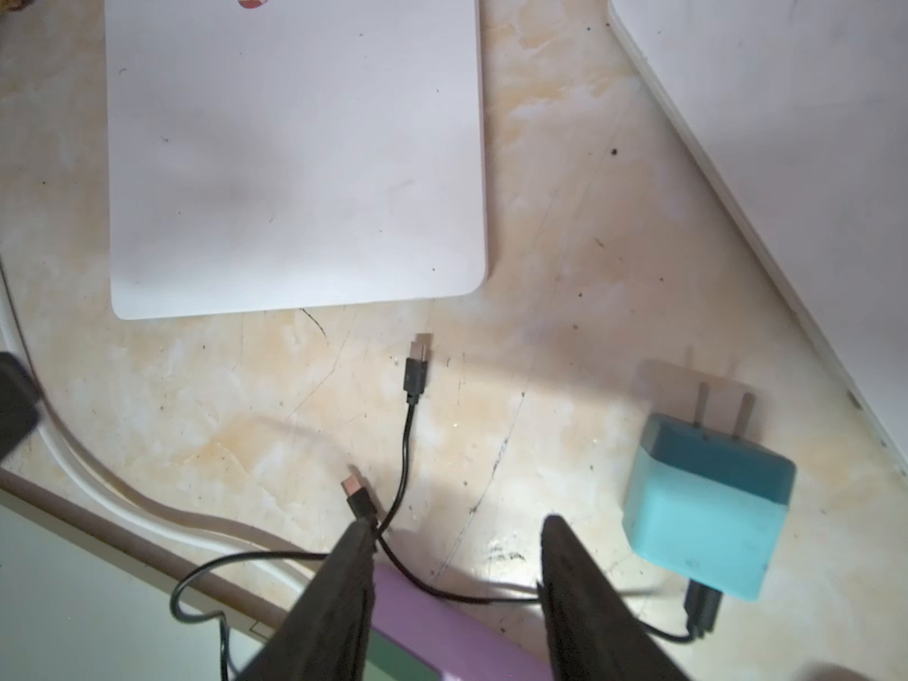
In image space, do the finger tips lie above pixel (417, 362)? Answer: no
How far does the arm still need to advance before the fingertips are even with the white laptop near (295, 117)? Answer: 14.3 centimeters
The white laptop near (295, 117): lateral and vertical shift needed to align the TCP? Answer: 7.7 centimeters to the left and 9.3 centimeters up
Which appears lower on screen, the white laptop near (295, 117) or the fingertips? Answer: the fingertips
